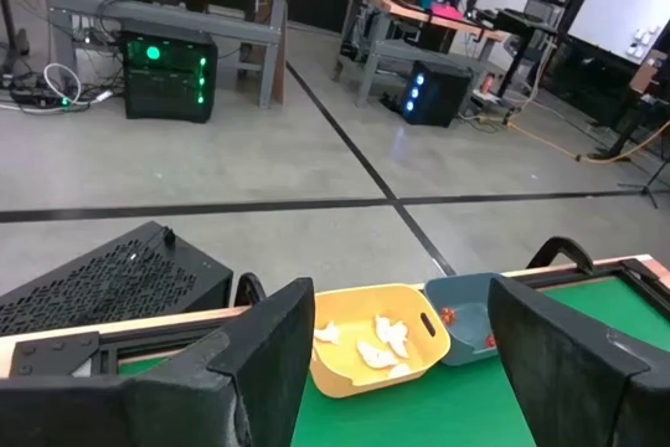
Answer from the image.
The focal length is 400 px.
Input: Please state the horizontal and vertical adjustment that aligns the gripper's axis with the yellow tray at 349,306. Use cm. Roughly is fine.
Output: 3 to the left; 19 down
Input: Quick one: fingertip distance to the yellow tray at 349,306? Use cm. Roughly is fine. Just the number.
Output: 37
